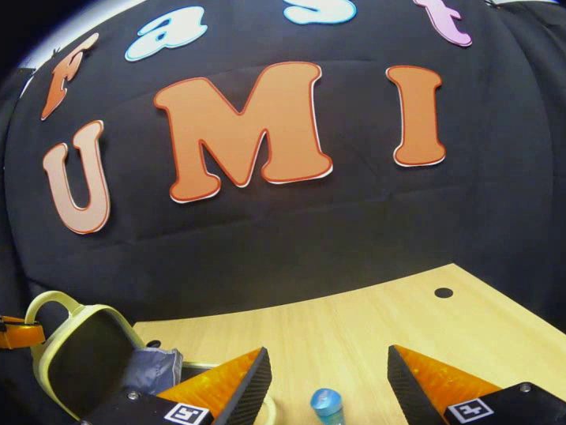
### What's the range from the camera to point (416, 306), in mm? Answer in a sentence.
Along the camera's viewing axis, point (416, 306) is 517 millimetres out.

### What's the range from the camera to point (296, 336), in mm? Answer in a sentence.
Along the camera's viewing axis, point (296, 336) is 522 millimetres out.

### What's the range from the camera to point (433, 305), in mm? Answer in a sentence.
Along the camera's viewing axis, point (433, 305) is 503 millimetres out.

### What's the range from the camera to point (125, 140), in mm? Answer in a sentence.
Along the camera's viewing axis, point (125, 140) is 492 millimetres out.

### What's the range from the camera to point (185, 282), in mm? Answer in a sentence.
Along the camera's viewing axis, point (185, 282) is 619 millimetres out.

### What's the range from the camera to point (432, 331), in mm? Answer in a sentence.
Along the camera's viewing axis, point (432, 331) is 415 millimetres out.

